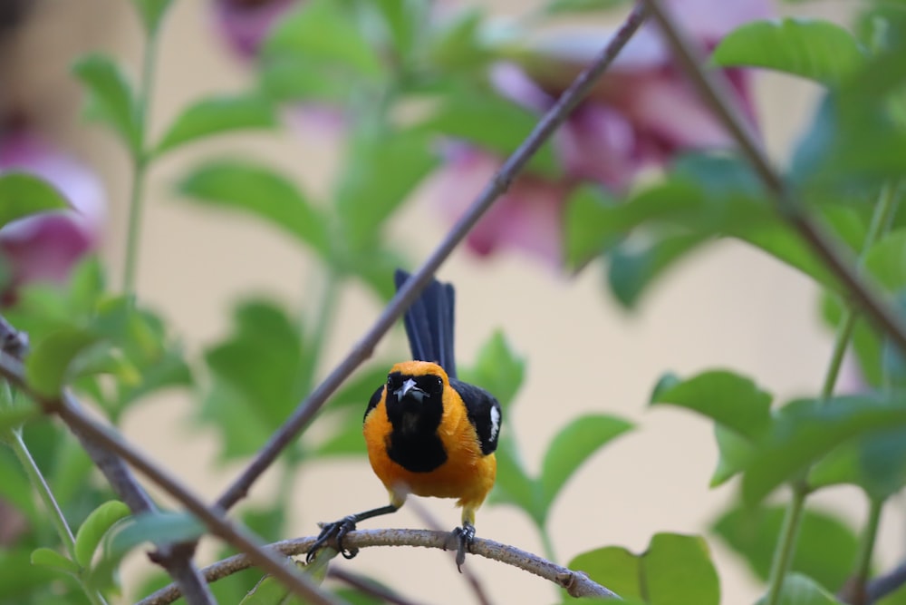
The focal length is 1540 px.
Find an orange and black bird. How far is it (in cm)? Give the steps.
Location: (427, 424)
Edges: (440, 283), (457, 563)
Apparent size = sqrt((457 - 440)**2 + (563 - 283)**2) = 281 px
True size ~ 11.2 cm
Distance from the camera = focal length * true size / apparent size = 1540 * 11.2 / 281 = 61.4 cm
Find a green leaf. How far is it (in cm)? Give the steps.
Location: (255, 375)
Edges: (234, 454), (274, 304)
Apparent size = sqrt((274 - 234)**2 + (454 - 304)**2) = 155 px
True size ~ 8.1 cm
Distance from the camera = focal length * true size / apparent size = 1540 * 8.1 / 155 = 80.5 cm
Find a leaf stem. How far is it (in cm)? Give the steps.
Location: (139, 166)
Edges: (128, 295), (151, 34)
Apparent size = sqrt((151 - 128)**2 + (295 - 34)**2) = 262 px
True size ~ 11.8 cm
Distance from the camera = focal length * true size / apparent size = 1540 * 11.8 / 262 = 69.4 cm
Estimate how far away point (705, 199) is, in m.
0.400
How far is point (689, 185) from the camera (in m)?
0.402
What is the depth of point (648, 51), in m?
0.776
